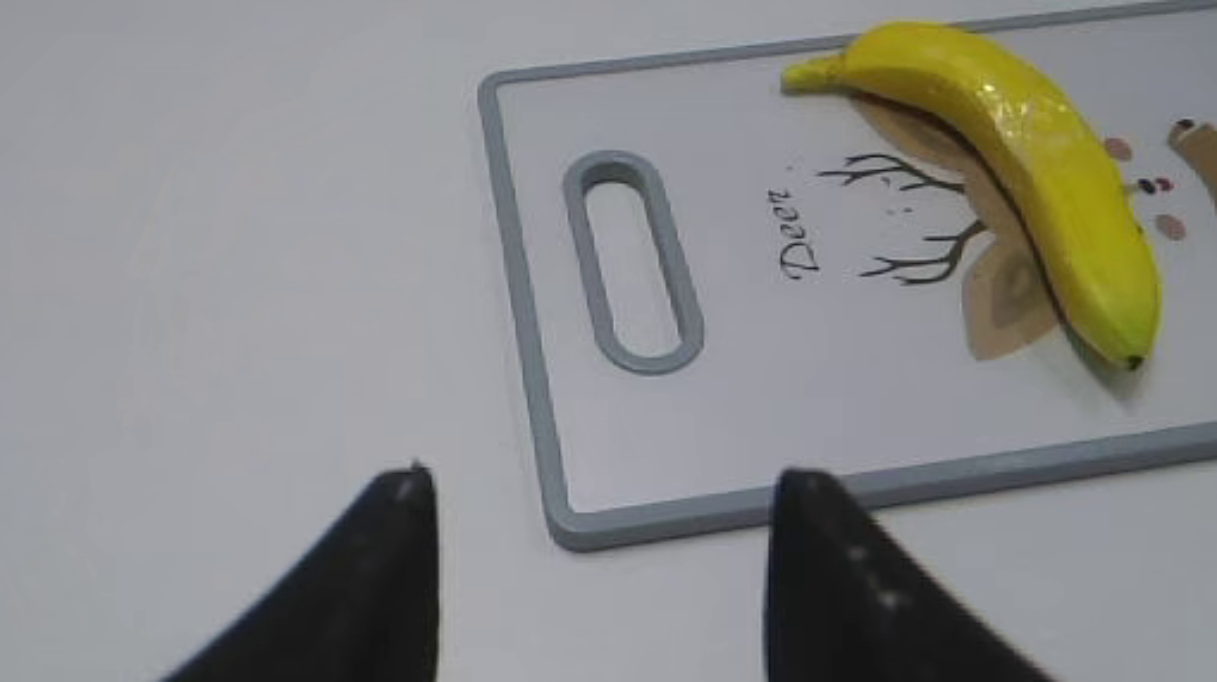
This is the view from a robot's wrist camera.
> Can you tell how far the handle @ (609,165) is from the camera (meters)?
0.477
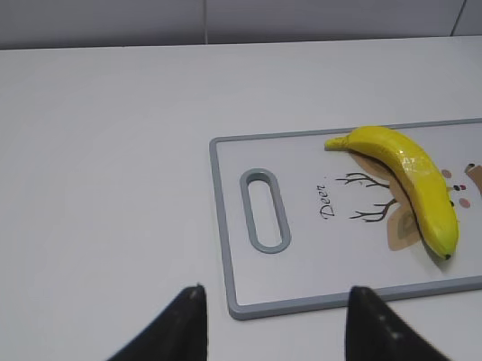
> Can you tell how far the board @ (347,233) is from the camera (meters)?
0.427
